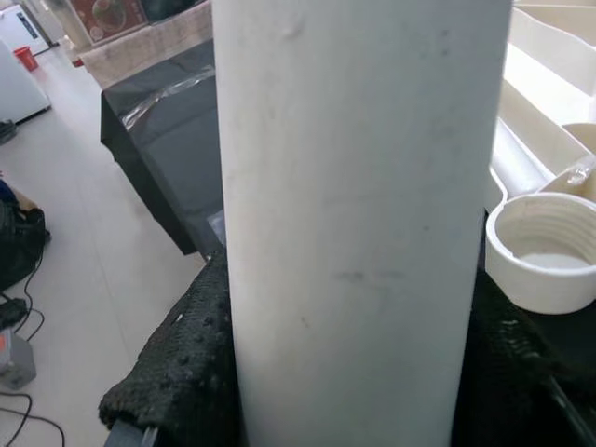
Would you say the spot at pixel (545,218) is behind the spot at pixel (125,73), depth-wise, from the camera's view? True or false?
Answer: false
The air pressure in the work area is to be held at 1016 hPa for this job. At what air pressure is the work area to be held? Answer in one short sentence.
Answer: The work area is to be held at 1016 hPa.
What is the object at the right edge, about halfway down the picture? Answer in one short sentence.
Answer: It is an off-white, open round holder shaped like a short cup.
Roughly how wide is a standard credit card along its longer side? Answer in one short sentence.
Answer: A standard credit card is about 8.6 centimetres along its longer side.
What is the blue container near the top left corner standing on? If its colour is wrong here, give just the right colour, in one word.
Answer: Red
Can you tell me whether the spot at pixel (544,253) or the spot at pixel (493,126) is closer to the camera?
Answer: spot at pixel (493,126)
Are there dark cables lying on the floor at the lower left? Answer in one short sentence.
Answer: Yes, dark cables are lying on the floor there.
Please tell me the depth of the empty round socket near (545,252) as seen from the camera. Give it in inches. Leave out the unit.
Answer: 9
